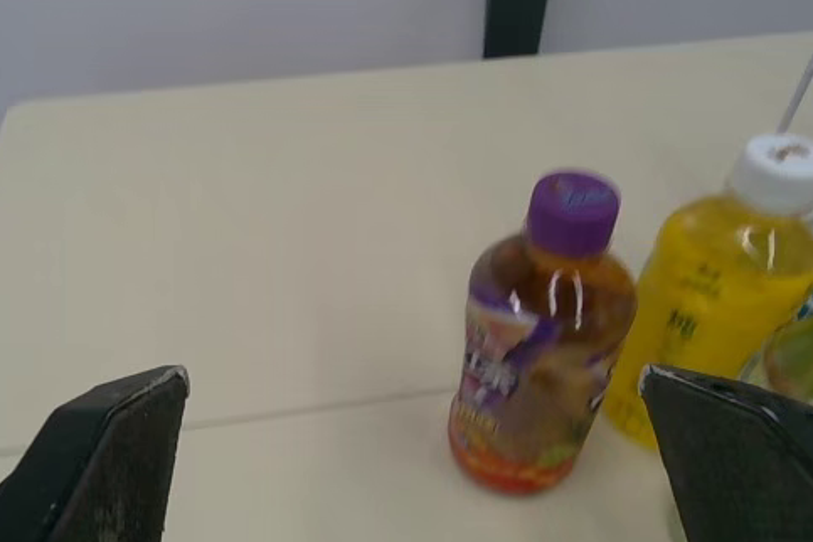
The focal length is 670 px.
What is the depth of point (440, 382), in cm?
36.7
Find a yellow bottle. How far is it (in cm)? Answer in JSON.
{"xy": [736, 261], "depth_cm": 25.0}
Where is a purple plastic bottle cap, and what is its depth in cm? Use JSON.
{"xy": [571, 219], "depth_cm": 21.8}
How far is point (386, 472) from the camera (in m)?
0.328
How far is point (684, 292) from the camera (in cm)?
26.4
